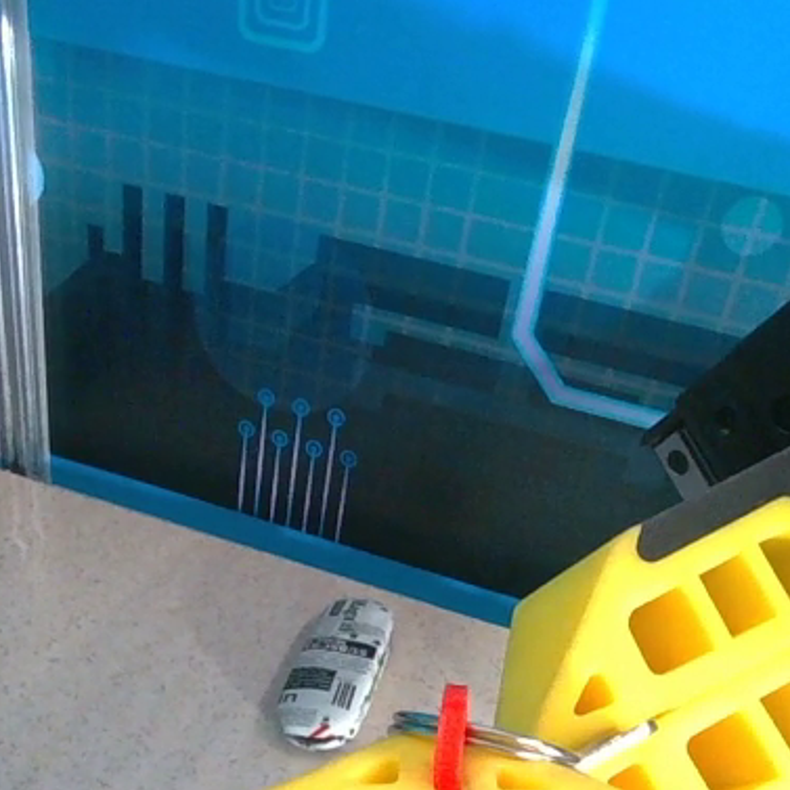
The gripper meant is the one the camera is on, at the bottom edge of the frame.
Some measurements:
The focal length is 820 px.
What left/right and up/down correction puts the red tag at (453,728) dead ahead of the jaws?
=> Right 0.000 m, up 0.012 m
